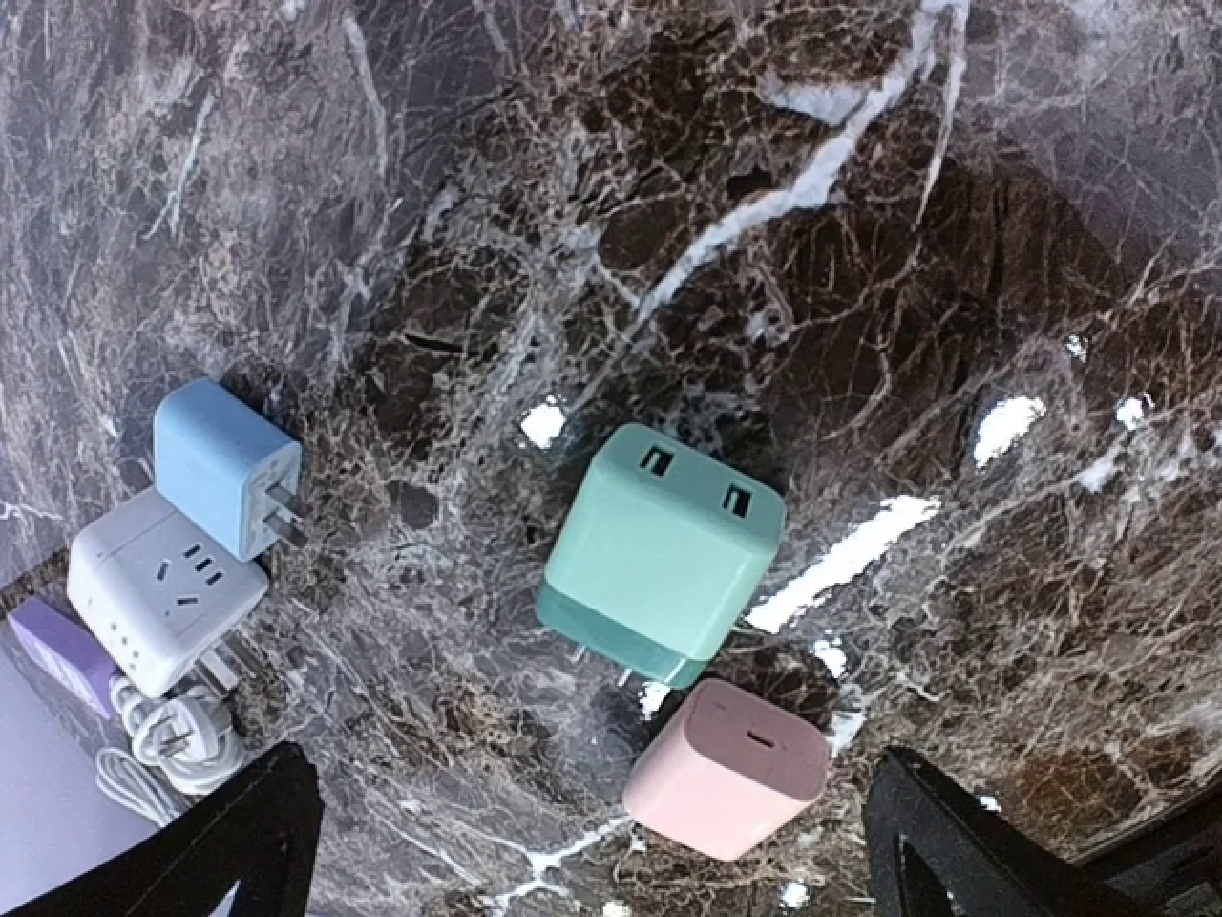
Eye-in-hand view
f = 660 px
For the green plug adapter, the width is 3.9 centimeters.
The purple power strip has a depth from the camera of 34.2 centimeters.
